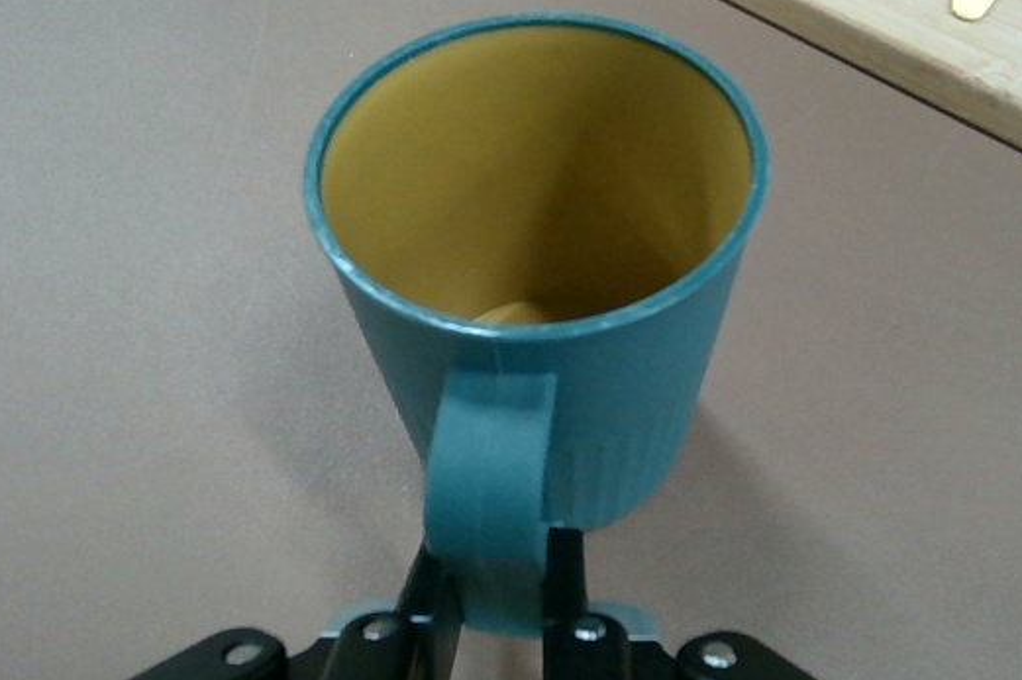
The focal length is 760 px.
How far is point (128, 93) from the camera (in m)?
0.299
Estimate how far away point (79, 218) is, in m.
0.259
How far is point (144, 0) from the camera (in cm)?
33.8
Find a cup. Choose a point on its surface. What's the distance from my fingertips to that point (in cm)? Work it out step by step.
Where the fingertips would meet: pixel (501, 603), depth ≈ 16.4 cm
Cup: pixel (536, 185), depth ≈ 19.2 cm
Ahead = object depth - fingertip depth = 19.2 - 16.4 = 2.8 cm
Right of the fingertips ≈ 0.7 cm
Down from the fingertips ≈ -9.5 cm
Straight-line distance = √(ahead² + right² + down²) = √(2.8² + 0.7² + (-9.5)²) = 9.9 cm
